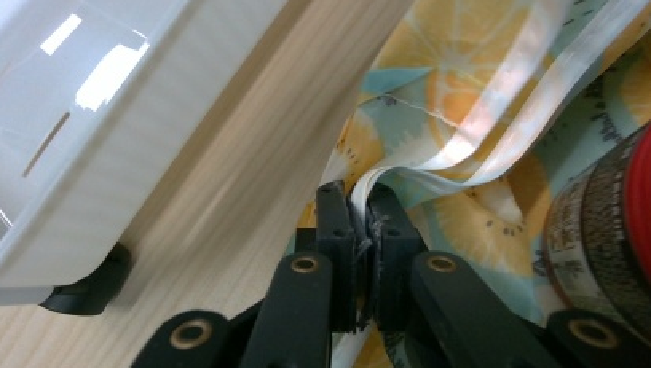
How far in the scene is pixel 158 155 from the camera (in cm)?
12.6

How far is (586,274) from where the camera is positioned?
0.087m

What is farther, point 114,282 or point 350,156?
point 114,282

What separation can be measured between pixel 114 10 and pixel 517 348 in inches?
8.96

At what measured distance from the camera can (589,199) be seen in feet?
0.292

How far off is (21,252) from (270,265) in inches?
3.33

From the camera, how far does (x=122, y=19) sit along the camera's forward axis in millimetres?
181

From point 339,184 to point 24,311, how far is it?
19.1cm

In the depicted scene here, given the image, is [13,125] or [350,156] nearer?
[350,156]

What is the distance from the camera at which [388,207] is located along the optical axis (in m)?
0.091

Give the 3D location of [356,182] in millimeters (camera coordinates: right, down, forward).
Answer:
(10, 0, 108)

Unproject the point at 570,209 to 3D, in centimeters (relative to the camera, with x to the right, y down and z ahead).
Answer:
(7.0, 0.7, 9.9)

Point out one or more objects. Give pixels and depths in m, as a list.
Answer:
- red-lidded jar [608,233]: 0.079 m

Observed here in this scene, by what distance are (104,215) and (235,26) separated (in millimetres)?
82

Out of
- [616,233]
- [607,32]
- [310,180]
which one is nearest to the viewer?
[616,233]

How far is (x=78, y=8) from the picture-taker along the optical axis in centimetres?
19.2

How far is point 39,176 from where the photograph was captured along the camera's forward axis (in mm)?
163

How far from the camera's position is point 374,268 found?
3.21 inches
